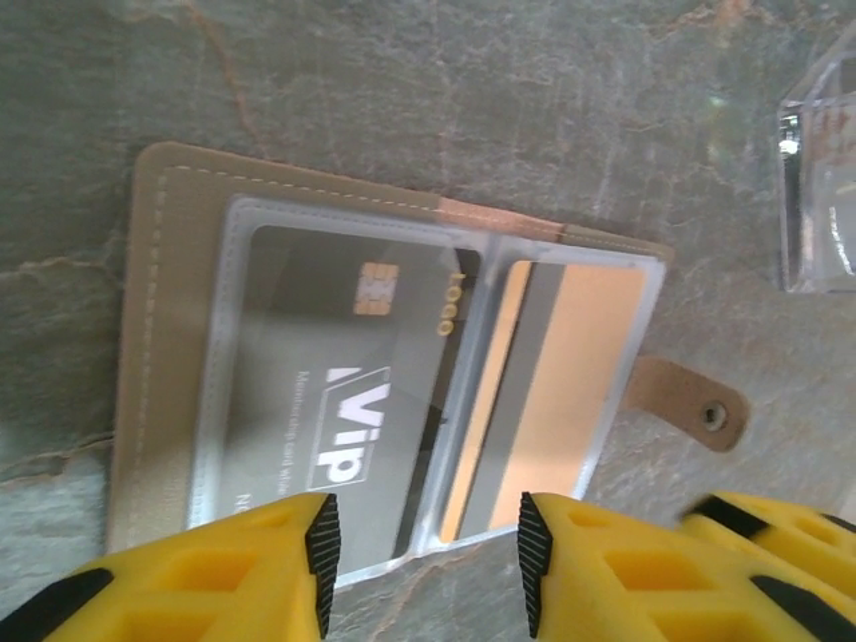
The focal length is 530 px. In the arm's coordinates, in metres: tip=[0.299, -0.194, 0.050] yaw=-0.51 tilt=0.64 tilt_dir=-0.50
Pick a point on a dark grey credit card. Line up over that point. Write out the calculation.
Dark grey credit card: at (352, 320)
Going straight down, the gripper lands at: (343, 430)
Error right in the image ≈ 0.006 m
Error up in the image ≈ 0.024 m
Image right, in the arm's axes = (cos(yaw), sin(yaw)) = (cos(-0.51), sin(-0.51)) = (0.873, -0.488)
Image up, in the arm's axes = (-sin(yaw), cos(yaw)) = (0.488, 0.873)
Move = error right · image right + error up · image up = 0.006 · (0.873, -0.488) + 0.024 · (0.488, 0.873) = (0.017, 0.018) m
Target = tip + move = (0.299, -0.194) + (0.017, 0.018) = (0.316, -0.176) m
Length of the move = √(0.017² + 0.018²) = 0.025 m
Already lined up (within 0.02 m)? 0.025 ≥ 0.02, so no
